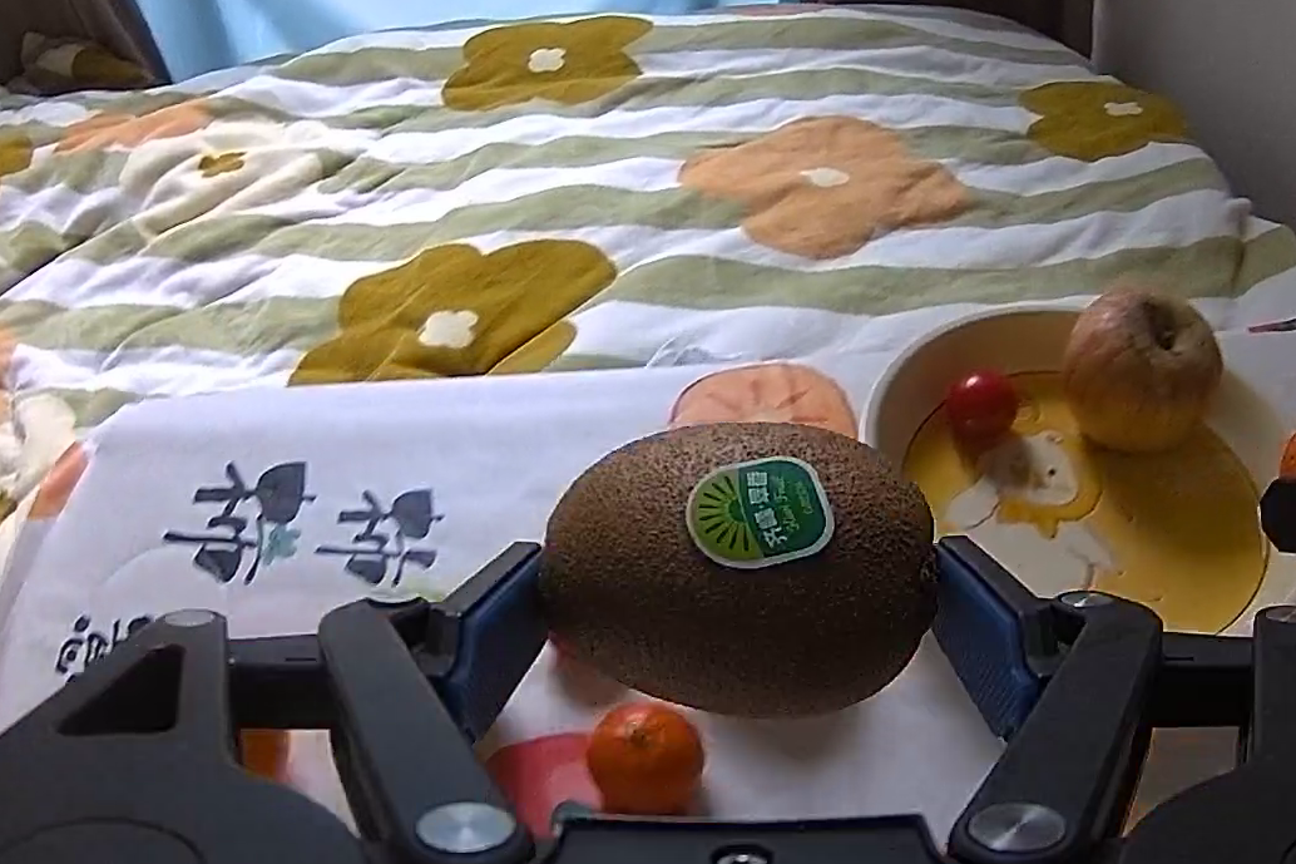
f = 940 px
Left/right direction to push the apple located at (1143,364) to the kiwi: left.
Given the location of the apple located at (1143,364), the move that brings the orange located at (642,754) there in camera terms is 19.2 centimeters right, 11.5 centimeters up and 9.1 centimeters forward.
the orange located at (642,754) is the destination; in depth from the camera, the cherry tomato located at (983,404) goes closer
